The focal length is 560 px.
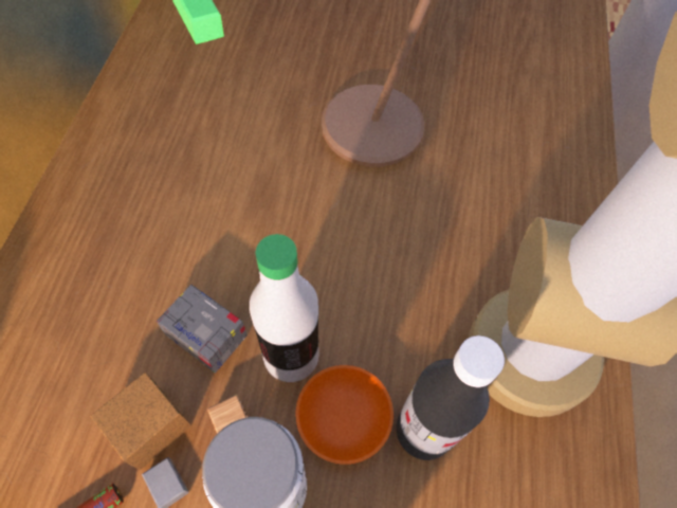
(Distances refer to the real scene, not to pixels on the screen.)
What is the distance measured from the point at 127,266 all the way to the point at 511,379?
0.45 m

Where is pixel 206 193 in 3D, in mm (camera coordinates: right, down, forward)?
(-168, -77, 707)

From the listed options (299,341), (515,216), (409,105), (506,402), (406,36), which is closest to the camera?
(299,341)

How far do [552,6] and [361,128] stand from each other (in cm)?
42.6

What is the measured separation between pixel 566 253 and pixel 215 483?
0.31m

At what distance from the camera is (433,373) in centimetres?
43.6

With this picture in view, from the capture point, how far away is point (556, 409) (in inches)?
21.80

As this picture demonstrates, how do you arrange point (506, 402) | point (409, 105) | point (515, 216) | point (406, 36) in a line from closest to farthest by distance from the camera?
point (506, 402)
point (406, 36)
point (515, 216)
point (409, 105)

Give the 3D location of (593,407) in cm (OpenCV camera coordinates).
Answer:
(27.0, 16.3, 58.7)

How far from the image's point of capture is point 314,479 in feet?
1.79

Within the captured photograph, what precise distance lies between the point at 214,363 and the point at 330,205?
247 millimetres

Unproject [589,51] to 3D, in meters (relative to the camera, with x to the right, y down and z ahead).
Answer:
(0.386, -0.312, 0.854)

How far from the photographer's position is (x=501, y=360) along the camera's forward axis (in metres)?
0.37

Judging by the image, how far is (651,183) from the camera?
31.7 cm

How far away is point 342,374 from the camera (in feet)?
1.89

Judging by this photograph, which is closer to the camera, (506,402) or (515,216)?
(506,402)

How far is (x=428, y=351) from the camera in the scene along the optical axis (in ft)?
2.01

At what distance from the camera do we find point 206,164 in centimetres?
72.9

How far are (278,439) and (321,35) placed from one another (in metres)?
0.65

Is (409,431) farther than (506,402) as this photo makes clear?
No

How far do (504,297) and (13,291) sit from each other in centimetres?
55.4

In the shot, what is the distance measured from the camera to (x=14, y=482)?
0.54 m

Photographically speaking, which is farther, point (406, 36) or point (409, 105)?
point (409, 105)
